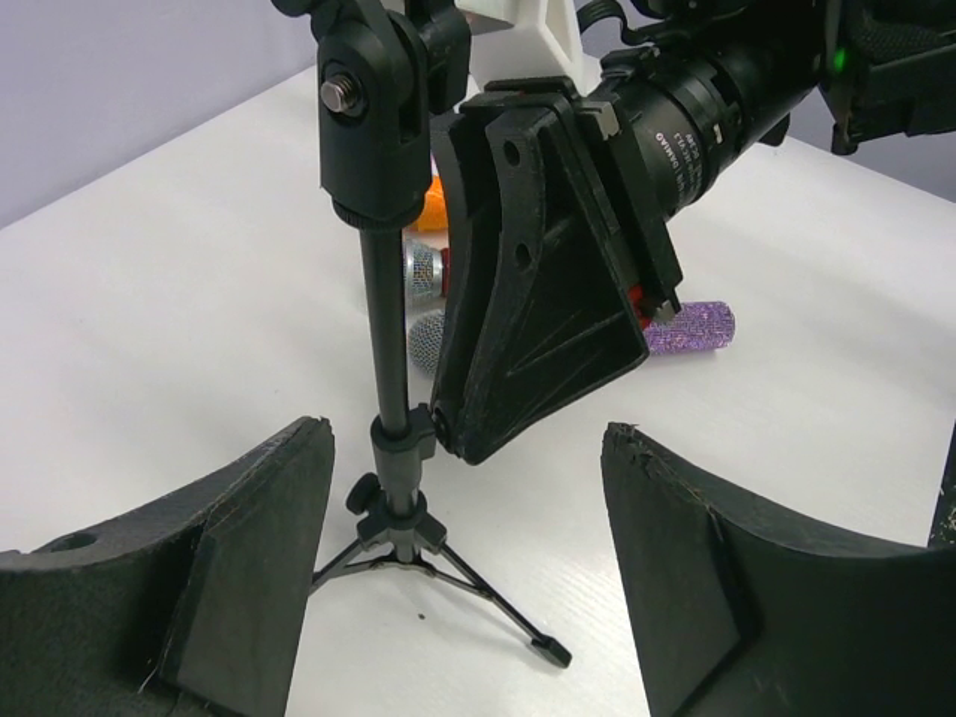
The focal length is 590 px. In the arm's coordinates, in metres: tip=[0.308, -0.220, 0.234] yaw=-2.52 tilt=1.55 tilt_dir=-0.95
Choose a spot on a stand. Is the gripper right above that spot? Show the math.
Stand: pixel (393, 67)
Where the gripper would land: (455, 640)
Offset right in the picture ≈ -0.017 m
Offset up in the picture ≈ 0.039 m
Picture right, in the arm's axes = (cos(yaw), sin(yaw)) = (cos(-2.52), sin(-2.52)) = (-0.813, -0.582)
Picture up, in the arm's axes = (-sin(yaw), cos(yaw)) = (0.582, -0.813)
Move = offset right × picture right + offset up × picture up = -0.017 × (-0.813, -0.582) + 0.039 × (0.582, -0.813) = (0.037, -0.022) m
Goal = tip + move = (0.308, -0.220) + (0.037, -0.022) = (0.345, -0.242) m
Length of the move = √(0.037² + (-0.022)²) = 0.043 m
Lined up (within 0.02 m)? 0.043 ≥ 0.02, so no
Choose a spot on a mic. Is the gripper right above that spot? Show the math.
Mic: pixel (705, 327)
Where the gripper would land: (455, 640)
Offset right in the picture ≈ 0.179 m
Offset up in the picture ≈ 0.207 m
Picture right, in the arm's axes = (cos(yaw), sin(yaw)) = (cos(-2.52), sin(-2.52)) = (-0.813, -0.582)
Picture up, in the arm's axes = (-sin(yaw), cos(yaw)) = (0.582, -0.813)
Move = offset right × picture right + offset up × picture up = 0.179 × (-0.813, -0.582) + 0.207 × (0.582, -0.813) = (-0.025, -0.272) m
Goal = tip + move = (0.308, -0.220) + (-0.025, -0.272) = (0.283, -0.492) m
Length of the move = √((-0.025)² + (-0.272)²) = 0.273 m
Lined up (within 0.02 m)? 0.273 ≥ 0.02, so no
